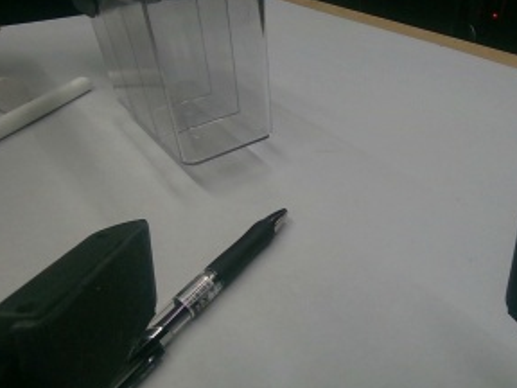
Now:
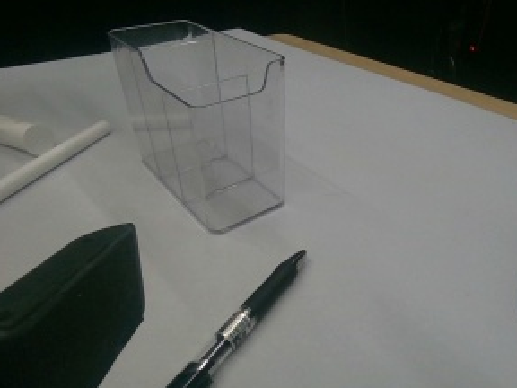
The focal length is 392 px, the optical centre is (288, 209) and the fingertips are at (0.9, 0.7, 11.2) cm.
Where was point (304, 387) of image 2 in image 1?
[270, 360]
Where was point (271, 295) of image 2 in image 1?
[243, 257]
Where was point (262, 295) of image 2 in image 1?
[232, 257]
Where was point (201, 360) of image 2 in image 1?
[155, 327]
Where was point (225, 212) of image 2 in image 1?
[201, 145]
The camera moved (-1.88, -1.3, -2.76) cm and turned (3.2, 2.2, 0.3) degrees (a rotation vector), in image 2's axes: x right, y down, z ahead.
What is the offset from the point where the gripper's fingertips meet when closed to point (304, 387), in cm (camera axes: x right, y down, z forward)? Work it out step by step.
In image 1: (270, 360)
Lens distortion: small
Corrected for the turn = (270, 360) rotated by (-3.2, -2.2, -0.3) degrees = (255, 386)
Parallax in x = 255 - 304 = -49 px
Pixels from centre = 255 - 288 = -33 px
Depth = (focal length * move right - pixels from centre * move ahead) / parallax = (392 * (-1.88) - (-33) * (-2.76)) / (-49) = (-736.96 - 91.08) / (-49) = -828.04 / (-49) = 16.9 cm
Right of the camera = (x - centre x) * depth / focal length = (304 - 288) * 16.9 / 392 = 0.7 cm
Down from the camera = (y - centre y) * depth / focal length = (387 - 209) * 16.9 / 392 = 7.7 cm
From the fingertips = (right, down, depth) - fingertips = (0.7, 7.7, 16.9) - (0.9, 0.7, 11.2) = (-0.2, 7.0, 5.7) cm
If I closed now, would that point be between the fingertips? no
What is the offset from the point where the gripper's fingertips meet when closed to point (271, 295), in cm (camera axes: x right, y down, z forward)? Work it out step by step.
In image 1: (243, 257)
Lens distortion: small
Corrected for the turn = (243, 257) rotated by (-3.2, -2.2, -0.3) degrees = (228, 280)
Parallax in x = 228 - 271 = -43 px
Pixels from centre = 228 - 288 = -60 px
Depth = (focal length * move right - pixels from centre * move ahead) / parallax = (392 * (-1.88) - (-60) * (-2.76)) / (-43) = (-736.96 - 165.6) / (-43) = -902.56 / (-43) = 21.0 cm
Right of the camera = (x - centre x) * depth / focal length = (271 - 288) * 21.0 / 392 = -0.9 cm
Down from the camera = (y - centre y) * depth / focal length = (295 - 209) * 21.0 / 392 = 4.6 cm
From the fingertips = (right, down, depth) - fingertips = (-0.9, 4.6, 21.0) - (0.9, 0.7, 11.2) = (-1.8, 3.9, 9.8) cm
If I closed now, would that point be between the fingertips? no
